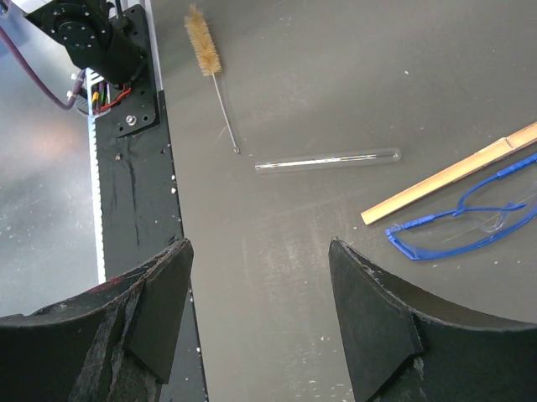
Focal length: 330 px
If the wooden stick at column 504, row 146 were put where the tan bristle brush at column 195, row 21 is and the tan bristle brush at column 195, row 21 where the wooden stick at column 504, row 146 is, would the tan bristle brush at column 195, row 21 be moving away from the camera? no
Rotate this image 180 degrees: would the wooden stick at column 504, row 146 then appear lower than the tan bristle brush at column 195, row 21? no
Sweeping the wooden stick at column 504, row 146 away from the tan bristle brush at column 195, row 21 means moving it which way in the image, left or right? right
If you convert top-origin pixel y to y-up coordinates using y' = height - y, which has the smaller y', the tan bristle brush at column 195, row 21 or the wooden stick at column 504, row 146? the wooden stick
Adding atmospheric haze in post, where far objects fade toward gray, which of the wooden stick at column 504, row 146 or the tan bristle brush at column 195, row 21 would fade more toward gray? the tan bristle brush
